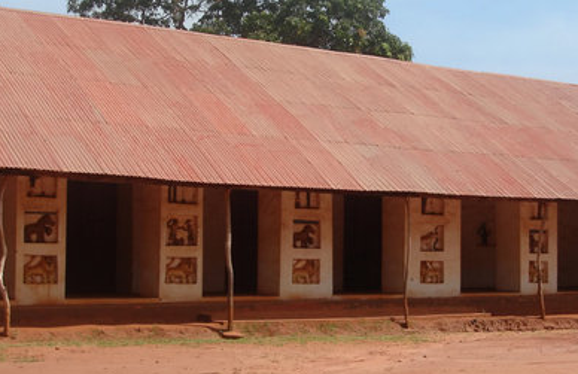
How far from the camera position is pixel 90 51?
20.2 metres

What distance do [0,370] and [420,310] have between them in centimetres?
894

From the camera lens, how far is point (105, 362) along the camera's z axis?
13329 mm

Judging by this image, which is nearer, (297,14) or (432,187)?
(432,187)

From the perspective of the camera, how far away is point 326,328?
1800cm

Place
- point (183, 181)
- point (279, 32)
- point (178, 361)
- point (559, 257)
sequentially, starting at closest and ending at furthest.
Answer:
1. point (178, 361)
2. point (183, 181)
3. point (559, 257)
4. point (279, 32)

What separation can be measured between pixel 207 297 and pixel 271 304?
3.51 feet

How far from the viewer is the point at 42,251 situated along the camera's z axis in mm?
16382

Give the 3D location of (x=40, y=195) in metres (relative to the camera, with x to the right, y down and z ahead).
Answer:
(-3.71, 0.14, 16.46)

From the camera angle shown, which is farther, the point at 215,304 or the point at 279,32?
the point at 279,32

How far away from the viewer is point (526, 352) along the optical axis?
15339 millimetres

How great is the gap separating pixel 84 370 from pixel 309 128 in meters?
8.24

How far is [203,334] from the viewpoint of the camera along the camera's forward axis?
16.6 meters

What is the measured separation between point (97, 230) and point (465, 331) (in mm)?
7049

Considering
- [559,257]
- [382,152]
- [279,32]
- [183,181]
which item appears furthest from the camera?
[279,32]

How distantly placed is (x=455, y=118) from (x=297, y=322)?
690 centimetres

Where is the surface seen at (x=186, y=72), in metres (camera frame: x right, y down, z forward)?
(-1.91, -2.15, 20.54)

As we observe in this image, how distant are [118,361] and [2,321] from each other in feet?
9.81

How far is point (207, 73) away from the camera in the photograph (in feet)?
68.3

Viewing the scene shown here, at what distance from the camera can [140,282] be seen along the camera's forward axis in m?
18.1

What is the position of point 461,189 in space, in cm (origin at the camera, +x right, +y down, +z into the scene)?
(303, 5, 1892)

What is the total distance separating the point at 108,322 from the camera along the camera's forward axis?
53.9ft

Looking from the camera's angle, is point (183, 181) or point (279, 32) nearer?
point (183, 181)
